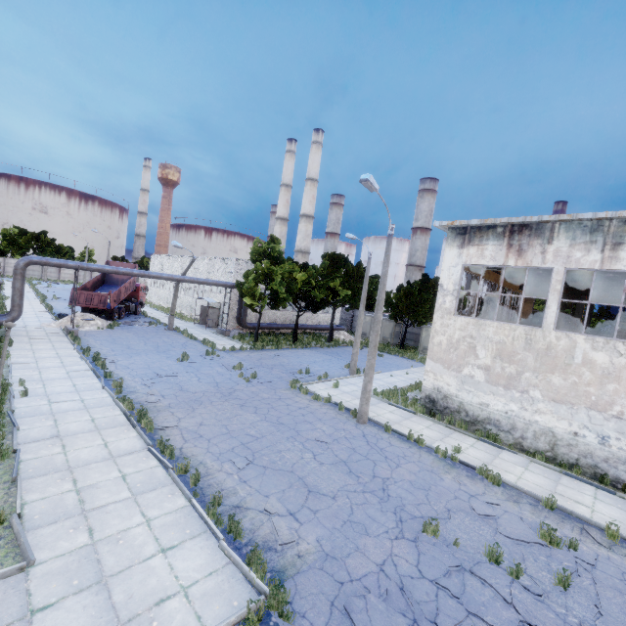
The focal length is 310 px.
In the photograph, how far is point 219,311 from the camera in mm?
34469

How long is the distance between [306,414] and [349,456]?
12.0 ft

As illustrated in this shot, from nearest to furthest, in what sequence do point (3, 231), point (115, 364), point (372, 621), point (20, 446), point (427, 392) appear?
1. point (372, 621)
2. point (20, 446)
3. point (427, 392)
4. point (115, 364)
5. point (3, 231)

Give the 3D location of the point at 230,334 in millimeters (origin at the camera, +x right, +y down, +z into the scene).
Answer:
(-8524, 2169, 32281)

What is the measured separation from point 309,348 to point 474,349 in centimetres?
1775

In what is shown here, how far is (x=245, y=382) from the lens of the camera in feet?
57.9

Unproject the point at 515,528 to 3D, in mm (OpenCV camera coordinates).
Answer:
(5497, 5841, 8477)

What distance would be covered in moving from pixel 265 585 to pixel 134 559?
2.60 meters

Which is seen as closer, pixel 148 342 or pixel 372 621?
pixel 372 621

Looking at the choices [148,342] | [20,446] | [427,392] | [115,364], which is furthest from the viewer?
[148,342]

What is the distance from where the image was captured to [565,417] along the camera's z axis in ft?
41.4

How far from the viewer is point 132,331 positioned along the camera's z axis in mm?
27391

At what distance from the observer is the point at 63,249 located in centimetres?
7256

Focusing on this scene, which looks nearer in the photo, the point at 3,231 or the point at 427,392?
the point at 427,392

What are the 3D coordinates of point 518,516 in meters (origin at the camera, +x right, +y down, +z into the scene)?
(5.96, 5.90, 9.06)

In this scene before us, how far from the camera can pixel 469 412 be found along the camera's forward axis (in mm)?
15164

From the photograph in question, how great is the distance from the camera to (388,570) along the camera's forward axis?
21.8ft

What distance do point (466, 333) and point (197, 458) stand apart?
42.7 feet

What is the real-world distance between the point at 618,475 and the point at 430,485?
758 centimetres

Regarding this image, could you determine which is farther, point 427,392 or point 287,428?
point 427,392

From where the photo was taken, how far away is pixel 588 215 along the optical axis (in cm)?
1210

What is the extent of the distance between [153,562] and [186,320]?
3430cm

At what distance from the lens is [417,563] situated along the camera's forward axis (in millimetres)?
6914
